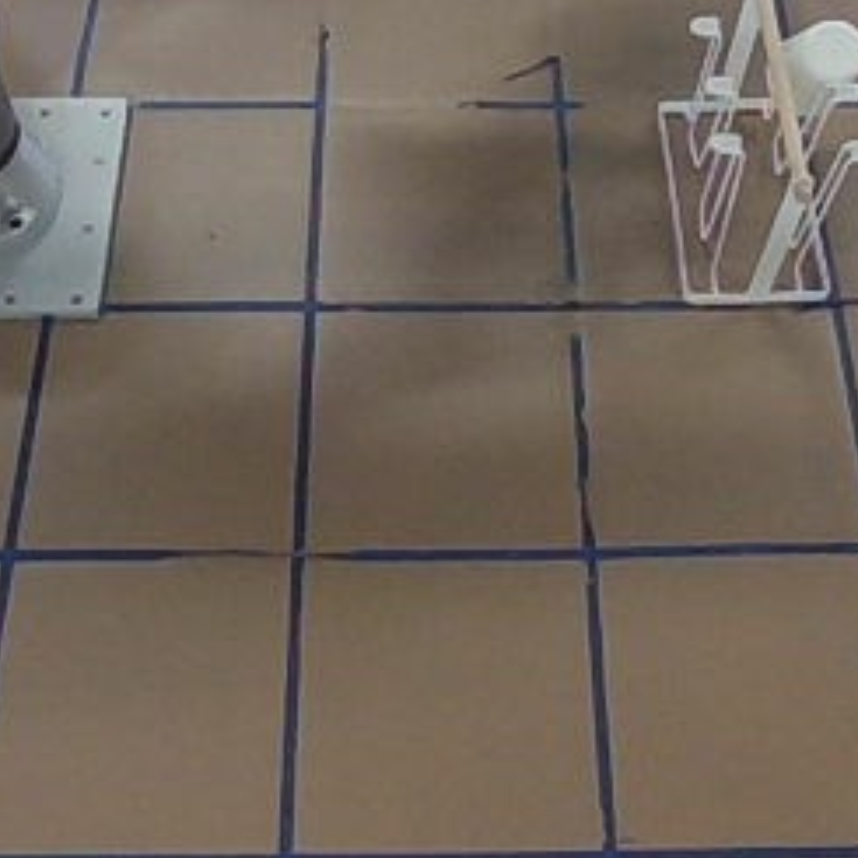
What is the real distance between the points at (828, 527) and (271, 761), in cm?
48.7
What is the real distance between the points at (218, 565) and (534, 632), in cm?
26.2
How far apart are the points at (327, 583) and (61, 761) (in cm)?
24.3
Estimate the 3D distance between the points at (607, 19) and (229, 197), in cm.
44.2
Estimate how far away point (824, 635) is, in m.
1.025
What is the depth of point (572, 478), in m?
1.093
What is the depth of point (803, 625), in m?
1.030
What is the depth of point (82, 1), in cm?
137.1
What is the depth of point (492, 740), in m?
0.988
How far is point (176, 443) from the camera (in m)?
1.113
